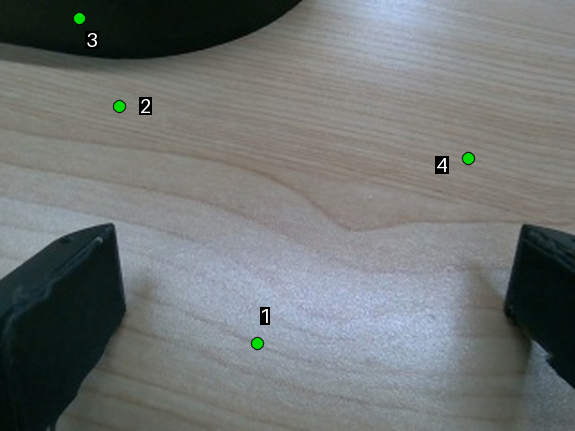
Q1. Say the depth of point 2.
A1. About 4.8 inches.

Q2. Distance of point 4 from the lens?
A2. About 4.6 inches.

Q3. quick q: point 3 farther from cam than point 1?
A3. Yes.

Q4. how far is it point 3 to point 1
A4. About 4.4 inches.

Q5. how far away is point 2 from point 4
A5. About 4.3 inches.

